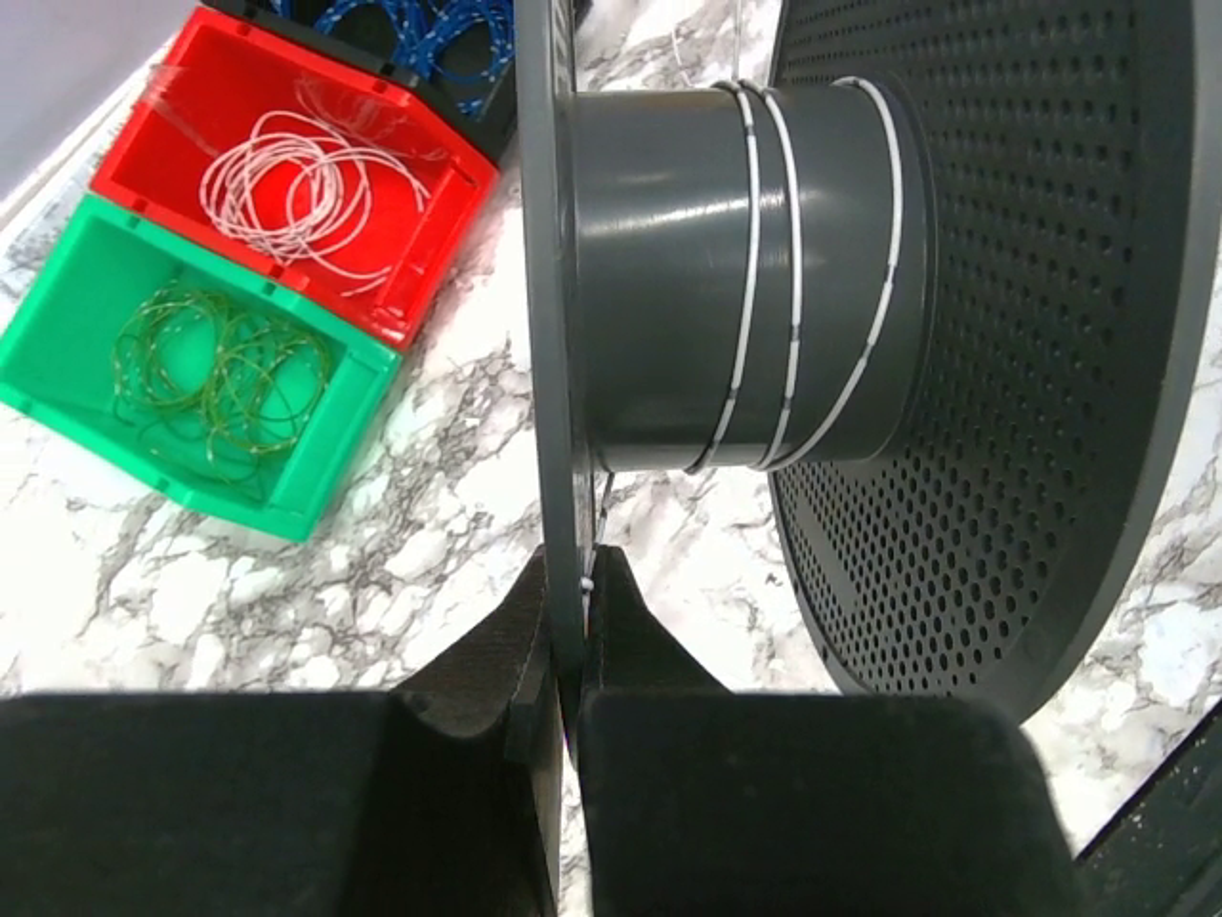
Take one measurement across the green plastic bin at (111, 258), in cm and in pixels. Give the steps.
Actual size ≈ 18.7 cm
Endpoints: (31, 289), (350, 458)
Apparent size = √((350 − 31)² + (458 − 289)²) = 361 px
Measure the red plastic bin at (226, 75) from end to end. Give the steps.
Actual size ≈ 18.3 cm
Endpoints: (149, 88), (456, 248)
Apparent size = √((456 − 149)² + (248 − 88)²) = 346 px
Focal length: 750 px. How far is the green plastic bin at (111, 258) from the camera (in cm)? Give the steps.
Distance from the camera = focal length × actual size / apparent size = 750 × 18.7 / 361 = 38.9 cm
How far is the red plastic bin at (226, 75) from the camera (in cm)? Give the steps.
Distance from the camera = focal length × actual size / apparent size = 750 × 18.3 / 346 = 39.7 cm
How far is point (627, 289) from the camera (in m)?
0.14
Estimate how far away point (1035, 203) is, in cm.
10.4
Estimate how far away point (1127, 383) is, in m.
0.09
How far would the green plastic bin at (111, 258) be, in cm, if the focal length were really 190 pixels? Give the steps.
Distance from the camera = focal length × actual size / apparent size = 190 × 18.7 / 361 = 9.8 cm
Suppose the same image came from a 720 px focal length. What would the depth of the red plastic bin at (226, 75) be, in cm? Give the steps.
Distance from the camera = focal length × actual size / apparent size = 720 × 18.3 / 346 = 38.1 cm
